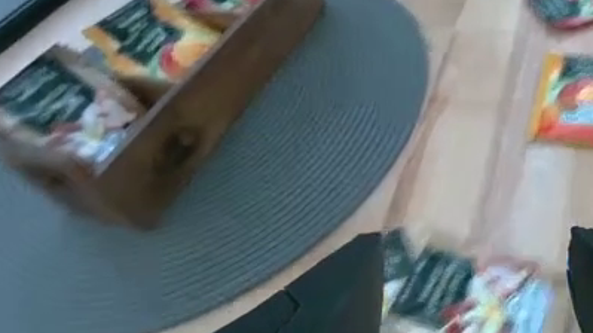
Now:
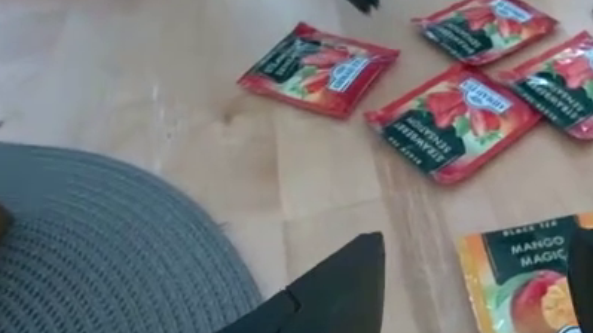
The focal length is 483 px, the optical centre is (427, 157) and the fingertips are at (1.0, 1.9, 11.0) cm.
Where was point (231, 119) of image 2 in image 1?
out of view
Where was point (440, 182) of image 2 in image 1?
[553, 29]
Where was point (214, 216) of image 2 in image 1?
[420, 25]
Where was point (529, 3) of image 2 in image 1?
out of view
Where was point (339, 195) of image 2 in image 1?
[490, 26]
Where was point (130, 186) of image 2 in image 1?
[383, 6]
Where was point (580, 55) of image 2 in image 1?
out of view
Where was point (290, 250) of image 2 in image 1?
[451, 47]
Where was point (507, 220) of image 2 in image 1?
[587, 54]
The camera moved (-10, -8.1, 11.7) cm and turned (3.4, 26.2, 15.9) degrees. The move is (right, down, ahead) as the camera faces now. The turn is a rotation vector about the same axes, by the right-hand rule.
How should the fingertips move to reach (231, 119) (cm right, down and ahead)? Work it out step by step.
Match in image 1: out of view, so can't triangulate
Estimated depth ≈ 26.4 cm
Right of the camera = (x − centre x) × depth / focal length = (231 − 427) × 26.4 / 483 = -10.7 cm
Down from the camera = (y − centre y) × depth / focal length = (119 − 157) × 26.4 / 483 = -2.1 cm
Offset = (right, down, depth) − fingertips = (-10.7, -2.1, 26.4) − (1.0, 1.9, 11.0) = (-11.7, -4.0, 15.4) cm
Between the fingers? no
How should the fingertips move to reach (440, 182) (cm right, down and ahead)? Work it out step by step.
Match in image 1: (553, 29)
Lens distortion: small
With the camera's turn undone = (553, 29) rotated by (-3.4, -26.2, -15.9) degrees = (295, 61)
Parallax in x = 295 − 440 = -145 px
Pixels from centre = 295 − 427 = -132 px
Depth = (focal length × move right − pixels from centre × move ahead) / parallax = (483 × (-10) − (-132) × 11.7) / (-145) = (-4830 − (-1544.4)) / (-145) = -3285.6 / (-145) = 22.7 cm
Right of the camera = (x − centre x) × depth / focal length = (440 − 427) × 22.7 / 483 = 0.6 cm
Down from the camera = (y − centre y) × depth / focal length = (182 − 157) × 22.7 / 483 = 1.2 cm
Offset = (right, down, depth) − fingertips = (0.6, 1.2, 22.7) − (1.0, 1.9, 11.0) = (-0.4, -0.7, 11.7) cm
Between the fingers? no
